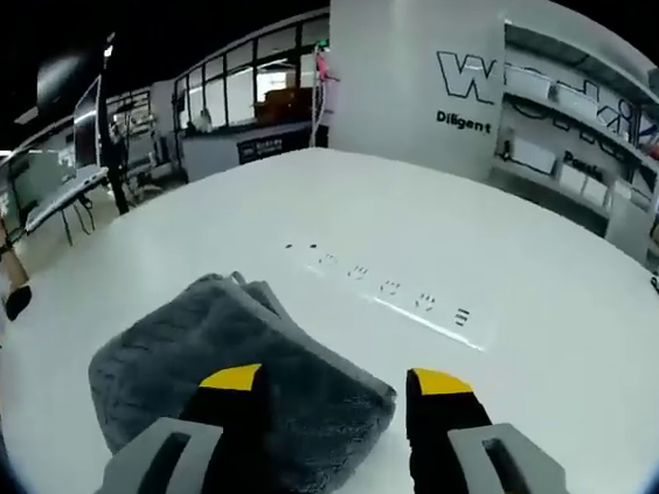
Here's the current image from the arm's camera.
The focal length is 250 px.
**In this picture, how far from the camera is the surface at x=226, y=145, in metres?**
2.003 m

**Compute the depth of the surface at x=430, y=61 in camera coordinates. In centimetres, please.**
173.7 cm

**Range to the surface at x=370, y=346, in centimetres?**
19.8 cm

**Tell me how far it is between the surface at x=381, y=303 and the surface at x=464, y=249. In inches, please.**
7.2 in

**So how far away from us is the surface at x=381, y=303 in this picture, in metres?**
0.244 m

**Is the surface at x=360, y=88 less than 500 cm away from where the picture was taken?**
yes

